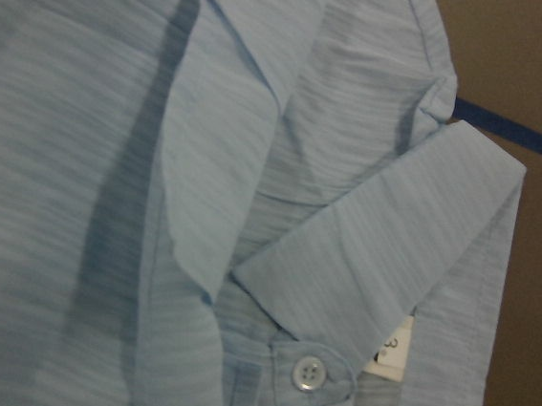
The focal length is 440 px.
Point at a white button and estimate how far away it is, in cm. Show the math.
Position in the image: (310, 373)
Opposite edges: (296, 386), (322, 361)
Size in pixels = √((322 - 296)² + (386 - 361)²) = 36 px
Real size ≈ 1.3 cm
Distance = focal length · real size / size in pixels = 440 · 1.3 / 36 = 15.9 cm
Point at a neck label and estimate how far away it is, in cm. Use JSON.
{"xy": [389, 346], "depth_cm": 17.2}
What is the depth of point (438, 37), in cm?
19.1
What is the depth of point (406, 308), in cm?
17.5
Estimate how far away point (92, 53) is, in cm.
15.1
